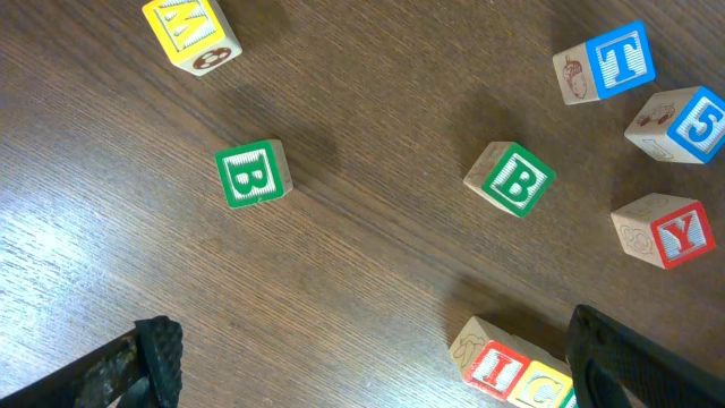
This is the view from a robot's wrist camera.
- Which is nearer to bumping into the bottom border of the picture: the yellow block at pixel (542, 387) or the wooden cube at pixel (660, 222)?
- The yellow block.
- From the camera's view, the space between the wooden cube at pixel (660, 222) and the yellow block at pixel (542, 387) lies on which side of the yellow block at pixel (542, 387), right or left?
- Right.
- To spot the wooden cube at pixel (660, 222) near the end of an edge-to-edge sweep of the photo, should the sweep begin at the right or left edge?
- Left.
